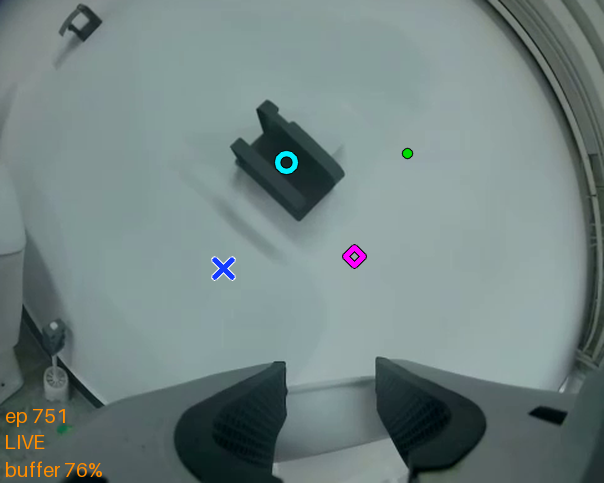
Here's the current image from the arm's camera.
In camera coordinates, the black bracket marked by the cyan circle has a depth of 32.0 centimeters.
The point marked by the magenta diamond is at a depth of 36.5 centimeters.
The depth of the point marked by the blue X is 35.4 centimeters.
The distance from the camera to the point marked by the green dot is 35.9 centimeters.
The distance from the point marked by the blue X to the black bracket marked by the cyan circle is 22.8 centimeters.
